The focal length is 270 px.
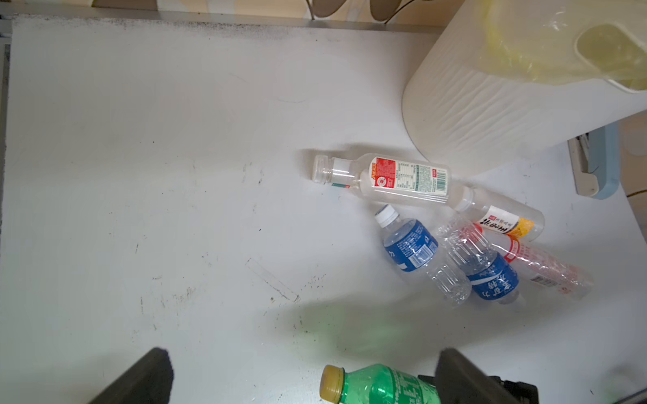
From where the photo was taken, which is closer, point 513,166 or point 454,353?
point 454,353

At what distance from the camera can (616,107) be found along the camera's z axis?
1.009 ft

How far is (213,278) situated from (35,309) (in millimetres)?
199

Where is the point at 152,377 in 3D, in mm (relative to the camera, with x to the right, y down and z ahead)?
(-53, 50, 78)

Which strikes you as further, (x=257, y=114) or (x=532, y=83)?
(x=257, y=114)

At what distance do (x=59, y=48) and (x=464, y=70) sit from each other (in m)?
0.567

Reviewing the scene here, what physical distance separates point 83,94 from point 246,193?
0.864 ft

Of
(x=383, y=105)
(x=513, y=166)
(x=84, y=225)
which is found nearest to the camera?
(x=84, y=225)

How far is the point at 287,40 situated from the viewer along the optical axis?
491 millimetres

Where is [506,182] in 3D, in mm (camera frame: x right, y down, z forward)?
(349, -33, 549)

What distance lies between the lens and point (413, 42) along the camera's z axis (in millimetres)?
581

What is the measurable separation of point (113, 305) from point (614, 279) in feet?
2.809

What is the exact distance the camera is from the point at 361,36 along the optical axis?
1.785ft

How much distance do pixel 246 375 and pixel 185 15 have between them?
538mm

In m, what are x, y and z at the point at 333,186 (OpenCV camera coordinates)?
(0.014, -0.022, 0.440)

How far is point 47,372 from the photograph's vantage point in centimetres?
27.6

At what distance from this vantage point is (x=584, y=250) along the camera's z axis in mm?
560

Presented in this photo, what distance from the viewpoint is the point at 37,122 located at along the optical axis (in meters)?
0.339

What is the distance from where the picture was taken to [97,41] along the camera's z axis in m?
0.391

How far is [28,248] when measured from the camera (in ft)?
0.986

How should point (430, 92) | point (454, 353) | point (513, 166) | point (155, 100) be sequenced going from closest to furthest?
point (454, 353) < point (155, 100) < point (430, 92) < point (513, 166)

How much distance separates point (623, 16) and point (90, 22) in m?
0.629

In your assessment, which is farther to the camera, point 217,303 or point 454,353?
point 217,303
